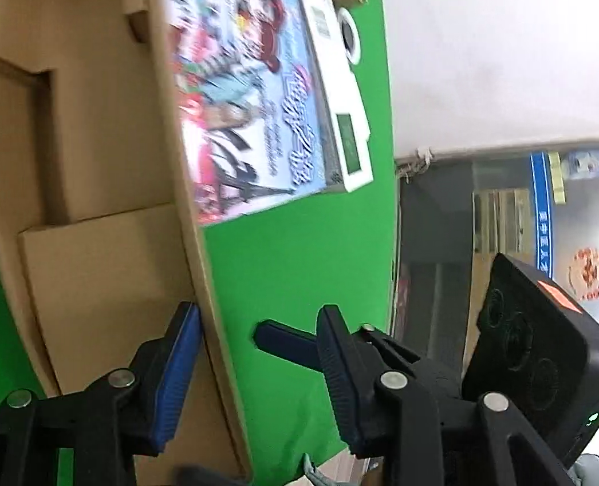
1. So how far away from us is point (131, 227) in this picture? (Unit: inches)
5in
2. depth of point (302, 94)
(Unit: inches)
9in
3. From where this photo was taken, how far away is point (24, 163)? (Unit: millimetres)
124mm
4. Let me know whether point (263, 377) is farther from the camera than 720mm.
no
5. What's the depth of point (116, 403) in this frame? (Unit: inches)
3in
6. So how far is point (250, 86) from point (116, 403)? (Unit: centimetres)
19cm
